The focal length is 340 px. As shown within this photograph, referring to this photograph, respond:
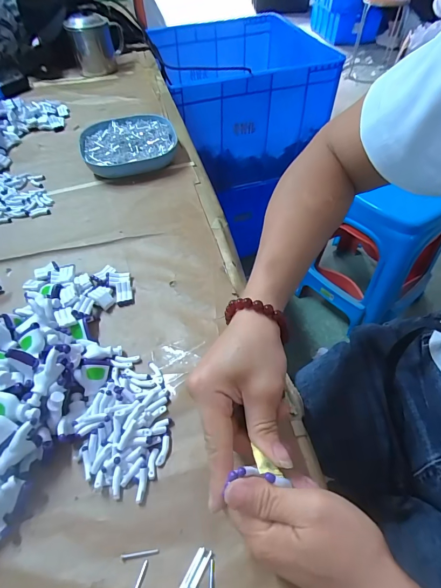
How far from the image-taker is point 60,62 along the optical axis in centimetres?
95.5

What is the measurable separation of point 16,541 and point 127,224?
340 mm

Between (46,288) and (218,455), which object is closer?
(218,455)

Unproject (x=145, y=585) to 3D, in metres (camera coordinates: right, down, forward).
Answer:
(-0.050, 0.192, 0.227)

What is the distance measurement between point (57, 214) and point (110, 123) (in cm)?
22.1

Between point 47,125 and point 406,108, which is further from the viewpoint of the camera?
point 47,125

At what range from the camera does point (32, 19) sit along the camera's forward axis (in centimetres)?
95.2

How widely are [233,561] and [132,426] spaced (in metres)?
0.117

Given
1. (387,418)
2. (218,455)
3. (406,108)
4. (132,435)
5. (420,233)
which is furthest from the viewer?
(420,233)

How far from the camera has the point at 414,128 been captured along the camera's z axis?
23.4 cm

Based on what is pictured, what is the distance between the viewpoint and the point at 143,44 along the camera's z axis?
3.432 ft

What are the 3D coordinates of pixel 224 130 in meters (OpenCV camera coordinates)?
(0.011, -0.508, 1.071)

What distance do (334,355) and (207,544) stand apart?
0.245m

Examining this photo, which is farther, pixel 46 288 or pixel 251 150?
pixel 251 150

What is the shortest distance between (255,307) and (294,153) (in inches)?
41.32

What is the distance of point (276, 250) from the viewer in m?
0.280

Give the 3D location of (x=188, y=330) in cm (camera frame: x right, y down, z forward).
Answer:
(-3.2, 3.7, 34.7)

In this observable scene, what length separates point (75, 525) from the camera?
0.252 m

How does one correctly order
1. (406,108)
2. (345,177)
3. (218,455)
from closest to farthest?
(218,455) < (406,108) < (345,177)

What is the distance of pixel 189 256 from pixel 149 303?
0.079 metres

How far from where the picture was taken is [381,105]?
255 mm

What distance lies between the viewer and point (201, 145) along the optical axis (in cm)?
108.0

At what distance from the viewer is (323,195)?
0.304 meters
